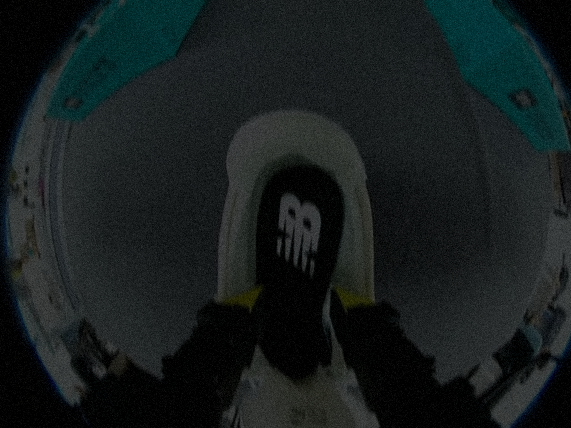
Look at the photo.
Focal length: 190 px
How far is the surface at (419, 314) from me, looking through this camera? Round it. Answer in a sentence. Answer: It's 18 centimetres away.
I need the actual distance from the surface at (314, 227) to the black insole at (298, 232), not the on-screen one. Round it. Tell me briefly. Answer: Somewhere around 1 centimetre.
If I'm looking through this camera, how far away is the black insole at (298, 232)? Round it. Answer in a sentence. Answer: It's about 13 centimetres away.
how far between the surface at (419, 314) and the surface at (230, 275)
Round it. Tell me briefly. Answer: roughly 24 centimetres
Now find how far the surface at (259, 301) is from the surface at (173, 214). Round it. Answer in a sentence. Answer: My estimate is 15 centimetres.
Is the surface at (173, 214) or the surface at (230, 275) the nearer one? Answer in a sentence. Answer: That would be the surface at (230, 275).
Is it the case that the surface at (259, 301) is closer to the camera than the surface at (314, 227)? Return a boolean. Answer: true
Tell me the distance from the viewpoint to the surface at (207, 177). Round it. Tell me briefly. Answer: Somewhere near 16 centimetres.
